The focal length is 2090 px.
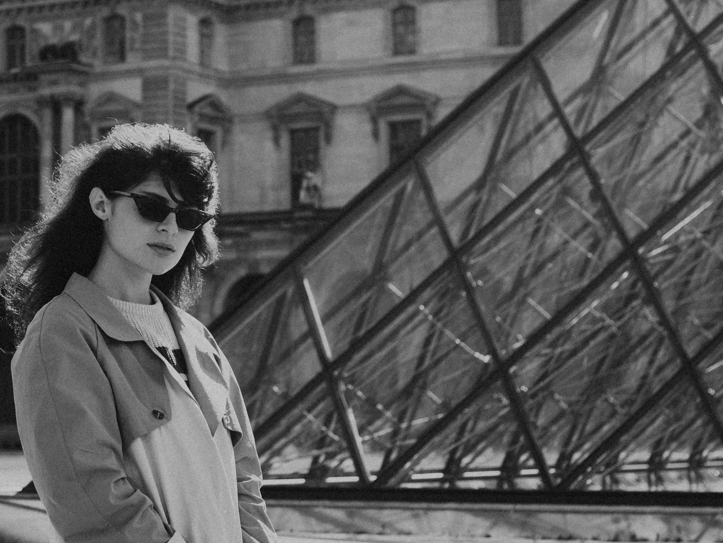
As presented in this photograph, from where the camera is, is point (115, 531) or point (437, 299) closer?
point (115, 531)

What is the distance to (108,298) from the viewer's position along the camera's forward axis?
11.7 feet

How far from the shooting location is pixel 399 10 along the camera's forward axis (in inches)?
2053

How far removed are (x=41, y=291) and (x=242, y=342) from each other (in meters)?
12.5

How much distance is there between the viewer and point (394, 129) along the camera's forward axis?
172 feet

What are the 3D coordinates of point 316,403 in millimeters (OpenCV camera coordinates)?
(-329, 959, 15278)

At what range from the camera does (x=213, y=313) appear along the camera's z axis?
51.3m

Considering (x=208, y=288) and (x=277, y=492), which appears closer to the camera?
(x=277, y=492)

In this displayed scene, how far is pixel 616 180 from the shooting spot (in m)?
15.2

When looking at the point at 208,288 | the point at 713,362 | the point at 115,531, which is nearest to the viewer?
the point at 115,531

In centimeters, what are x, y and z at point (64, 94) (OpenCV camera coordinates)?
(-750, -449, 5281)

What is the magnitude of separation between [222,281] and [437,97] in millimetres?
6924

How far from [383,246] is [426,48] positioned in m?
36.2

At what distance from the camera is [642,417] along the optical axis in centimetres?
1372

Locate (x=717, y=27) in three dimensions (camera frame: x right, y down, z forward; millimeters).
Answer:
(2513, -1724, 15234)

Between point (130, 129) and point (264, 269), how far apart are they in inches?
1885

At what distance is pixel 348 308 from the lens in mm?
15826

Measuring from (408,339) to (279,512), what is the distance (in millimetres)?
1589

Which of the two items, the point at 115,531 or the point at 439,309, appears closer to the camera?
the point at 115,531

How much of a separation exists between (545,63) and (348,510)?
386cm

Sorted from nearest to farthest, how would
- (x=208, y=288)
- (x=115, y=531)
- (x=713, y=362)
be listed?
1. (x=115, y=531)
2. (x=713, y=362)
3. (x=208, y=288)

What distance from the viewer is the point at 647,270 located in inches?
560

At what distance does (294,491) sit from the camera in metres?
15.1
